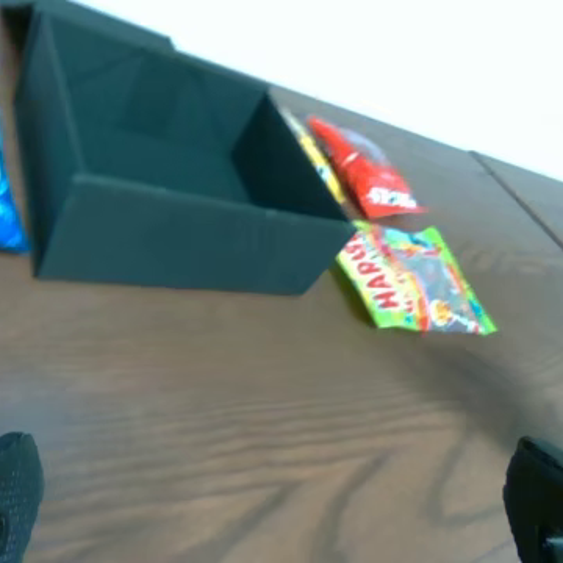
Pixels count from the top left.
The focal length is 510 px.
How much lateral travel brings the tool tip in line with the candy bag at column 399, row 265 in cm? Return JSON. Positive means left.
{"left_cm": -12.8}

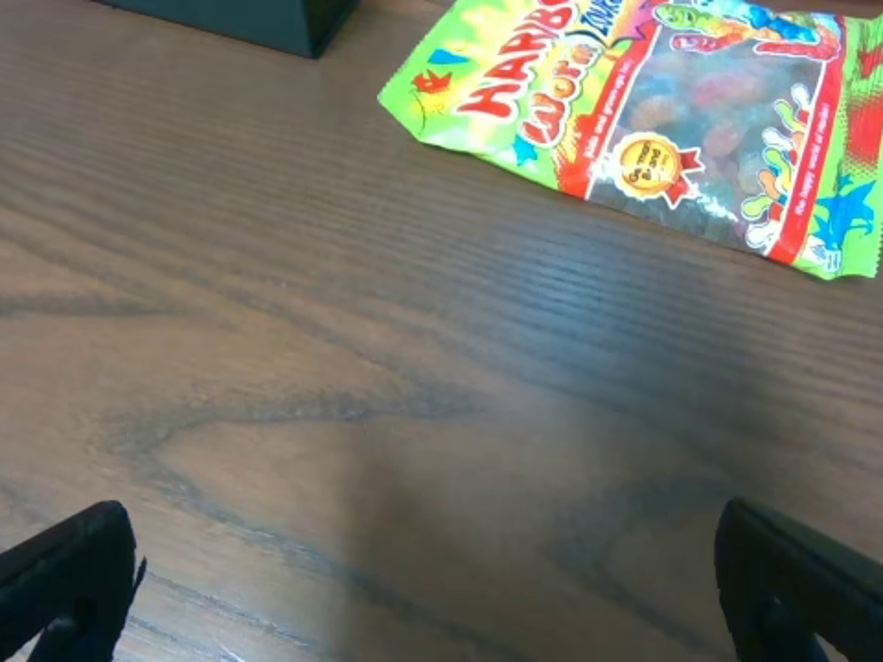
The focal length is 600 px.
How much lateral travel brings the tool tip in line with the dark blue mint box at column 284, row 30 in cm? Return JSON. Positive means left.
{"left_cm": 5.9}

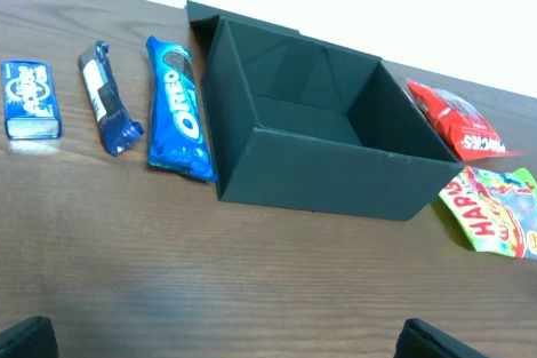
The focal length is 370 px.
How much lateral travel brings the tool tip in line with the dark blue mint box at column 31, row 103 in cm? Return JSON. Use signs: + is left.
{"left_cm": 15.0}

